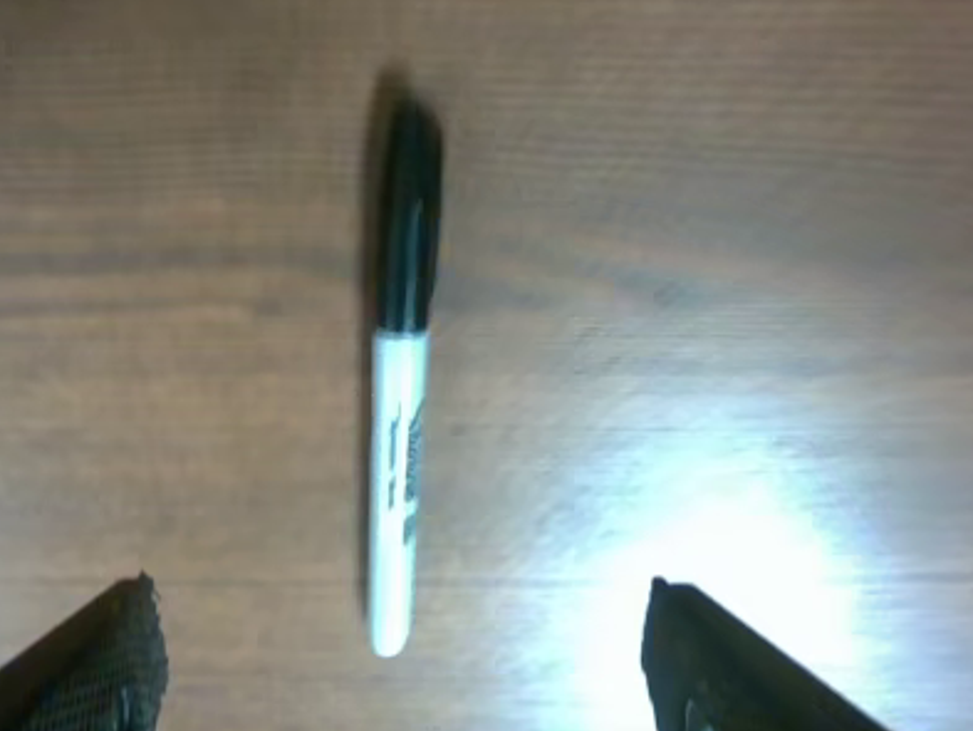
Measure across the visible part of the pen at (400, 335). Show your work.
Physical size ≈ 14.1 cm
Edges: (378, 655), (417, 101)
Size in the image = √((417 - 378)² + (655 - 101)²) = 555 px
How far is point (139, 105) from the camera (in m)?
0.179
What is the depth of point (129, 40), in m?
0.175
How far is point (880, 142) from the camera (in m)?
0.180
